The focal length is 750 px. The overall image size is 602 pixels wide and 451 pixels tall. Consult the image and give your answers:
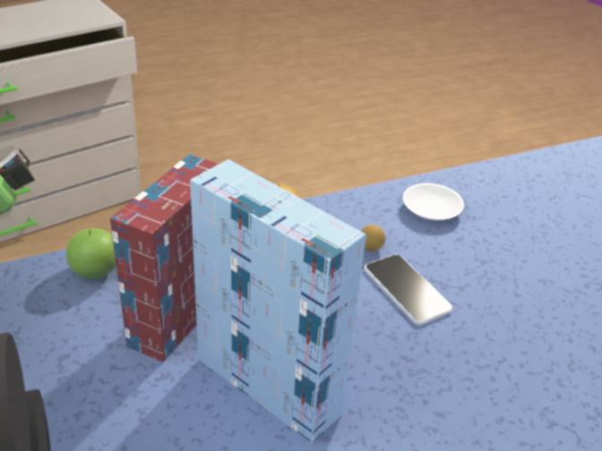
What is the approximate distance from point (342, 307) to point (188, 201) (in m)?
0.243

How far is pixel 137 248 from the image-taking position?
88.2cm

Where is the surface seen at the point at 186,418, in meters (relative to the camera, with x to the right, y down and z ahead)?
(-0.139, 0.235, 0.919)

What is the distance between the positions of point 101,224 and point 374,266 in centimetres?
133.9

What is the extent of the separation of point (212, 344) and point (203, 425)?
0.328ft

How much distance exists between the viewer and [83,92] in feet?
6.818

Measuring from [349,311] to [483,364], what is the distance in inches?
11.54

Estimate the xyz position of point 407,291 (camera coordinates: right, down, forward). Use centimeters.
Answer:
(15.7, 9.8, 110.8)

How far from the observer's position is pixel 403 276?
113.5 cm

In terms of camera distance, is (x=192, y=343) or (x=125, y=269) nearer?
(x=125, y=269)

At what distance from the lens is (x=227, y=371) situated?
0.956 m

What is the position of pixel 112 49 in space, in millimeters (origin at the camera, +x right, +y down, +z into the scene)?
(-492, -459, 1982)

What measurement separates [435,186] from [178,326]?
1.797 ft

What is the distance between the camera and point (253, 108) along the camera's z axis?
2896 mm

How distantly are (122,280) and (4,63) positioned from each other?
1132 millimetres

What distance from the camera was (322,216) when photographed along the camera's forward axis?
2.556ft

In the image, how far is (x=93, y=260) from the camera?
3.498 ft

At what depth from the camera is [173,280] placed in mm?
939

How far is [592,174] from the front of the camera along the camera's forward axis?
4.623 ft
